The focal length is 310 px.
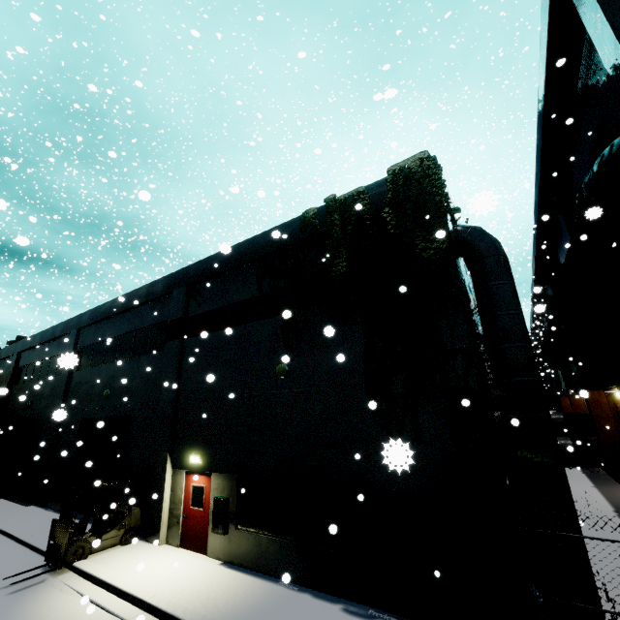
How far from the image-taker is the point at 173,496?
11406 mm

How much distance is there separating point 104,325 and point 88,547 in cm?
1157

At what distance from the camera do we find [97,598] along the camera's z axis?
8156 millimetres

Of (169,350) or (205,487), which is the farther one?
(169,350)

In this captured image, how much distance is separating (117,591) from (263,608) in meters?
4.26

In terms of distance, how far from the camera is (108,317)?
58.5ft

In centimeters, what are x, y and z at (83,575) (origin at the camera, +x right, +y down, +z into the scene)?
(-674, 792, 923)

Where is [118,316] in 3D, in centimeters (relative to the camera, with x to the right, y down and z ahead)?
(-1075, 35, 1742)

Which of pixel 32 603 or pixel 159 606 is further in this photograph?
pixel 32 603

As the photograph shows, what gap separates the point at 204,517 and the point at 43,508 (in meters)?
12.8

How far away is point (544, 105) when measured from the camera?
38.6ft

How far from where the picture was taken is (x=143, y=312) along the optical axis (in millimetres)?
15953

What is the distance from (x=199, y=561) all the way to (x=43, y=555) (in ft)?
20.0

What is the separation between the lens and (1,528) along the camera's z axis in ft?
44.0

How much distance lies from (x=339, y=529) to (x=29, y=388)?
83.8 feet

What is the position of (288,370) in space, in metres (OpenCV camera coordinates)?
(-0.69, 1.92, 9.82)

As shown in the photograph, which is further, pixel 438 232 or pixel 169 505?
pixel 169 505

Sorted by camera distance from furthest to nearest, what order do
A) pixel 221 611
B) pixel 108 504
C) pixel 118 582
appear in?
pixel 108 504, pixel 118 582, pixel 221 611

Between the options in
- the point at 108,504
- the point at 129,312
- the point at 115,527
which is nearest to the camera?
the point at 115,527

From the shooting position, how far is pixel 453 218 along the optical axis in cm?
986

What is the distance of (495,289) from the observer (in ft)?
26.6

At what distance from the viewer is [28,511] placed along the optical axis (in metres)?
16.0

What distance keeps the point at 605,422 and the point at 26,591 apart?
29.0 metres
